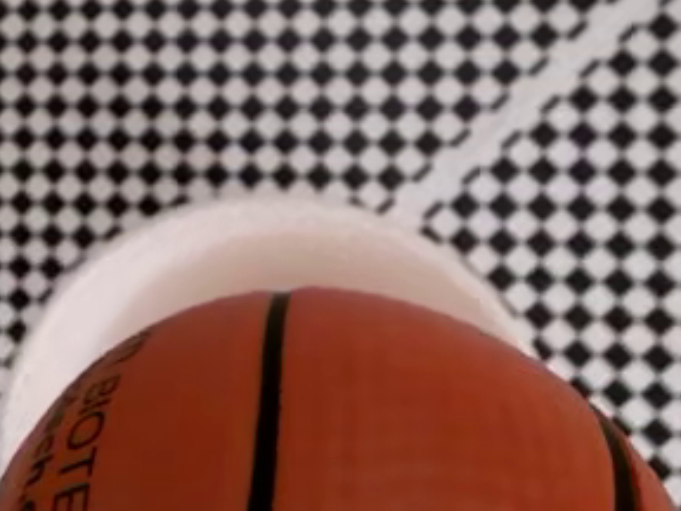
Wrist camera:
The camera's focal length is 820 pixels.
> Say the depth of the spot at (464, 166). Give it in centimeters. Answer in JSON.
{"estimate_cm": 21.6}
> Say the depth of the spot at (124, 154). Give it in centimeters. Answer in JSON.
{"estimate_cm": 21.5}
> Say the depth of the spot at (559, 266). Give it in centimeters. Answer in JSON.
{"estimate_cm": 21.7}
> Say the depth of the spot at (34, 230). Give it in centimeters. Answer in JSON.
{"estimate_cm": 21.5}
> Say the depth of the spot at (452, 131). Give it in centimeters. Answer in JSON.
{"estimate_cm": 21.7}
